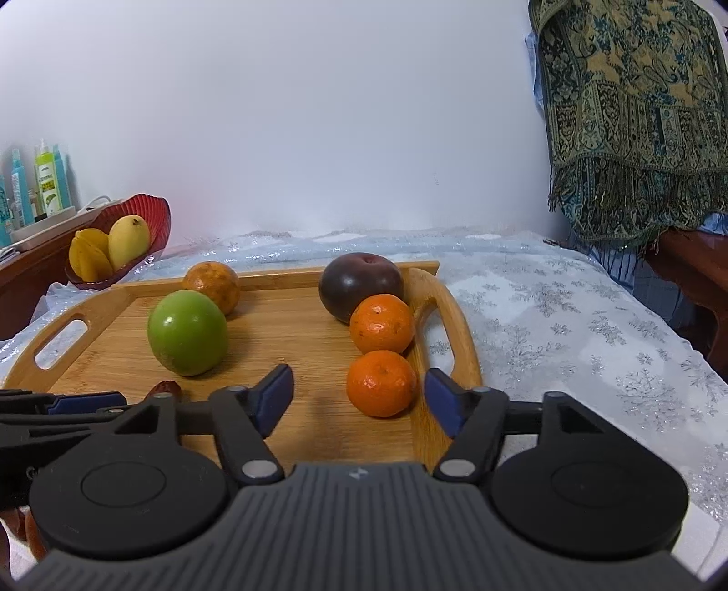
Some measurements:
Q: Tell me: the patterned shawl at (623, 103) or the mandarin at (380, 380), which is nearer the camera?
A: The mandarin.
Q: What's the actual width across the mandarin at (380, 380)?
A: 3.7 centimeters.
